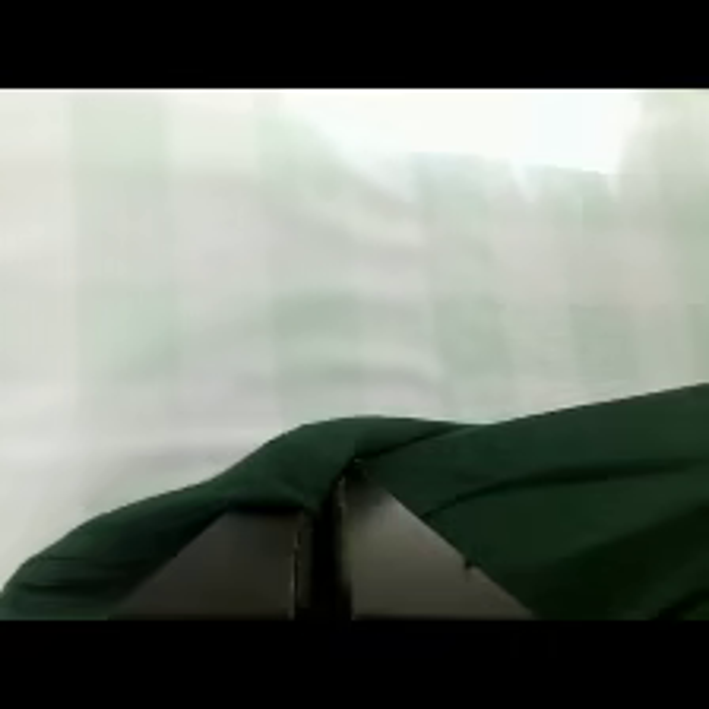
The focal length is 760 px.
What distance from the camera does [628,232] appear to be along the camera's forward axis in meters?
0.405

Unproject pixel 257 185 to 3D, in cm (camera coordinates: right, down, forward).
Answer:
(-3.2, -7.9, 33.3)

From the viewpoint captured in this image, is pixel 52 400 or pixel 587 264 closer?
pixel 52 400

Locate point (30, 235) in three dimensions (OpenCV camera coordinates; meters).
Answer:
(-0.115, -0.050, 0.292)

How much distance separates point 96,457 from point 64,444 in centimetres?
1.2

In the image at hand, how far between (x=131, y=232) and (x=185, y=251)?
23 mm

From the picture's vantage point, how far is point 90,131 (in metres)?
0.310

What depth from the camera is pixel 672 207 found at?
422 millimetres

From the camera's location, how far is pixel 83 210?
11.89 inches

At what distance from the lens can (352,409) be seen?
32.2cm

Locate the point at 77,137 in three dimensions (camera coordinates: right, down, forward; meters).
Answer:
(-0.102, -0.093, 0.308)

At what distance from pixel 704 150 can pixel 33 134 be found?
0.365 meters

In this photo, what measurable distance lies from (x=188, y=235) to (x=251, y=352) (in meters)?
0.056

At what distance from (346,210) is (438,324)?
0.067 m

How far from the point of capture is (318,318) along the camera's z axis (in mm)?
328

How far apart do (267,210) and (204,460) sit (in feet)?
0.371

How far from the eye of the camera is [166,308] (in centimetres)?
30.5

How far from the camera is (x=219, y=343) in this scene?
0.309 m

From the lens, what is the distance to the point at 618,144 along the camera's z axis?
1.372 ft

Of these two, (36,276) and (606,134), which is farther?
(606,134)
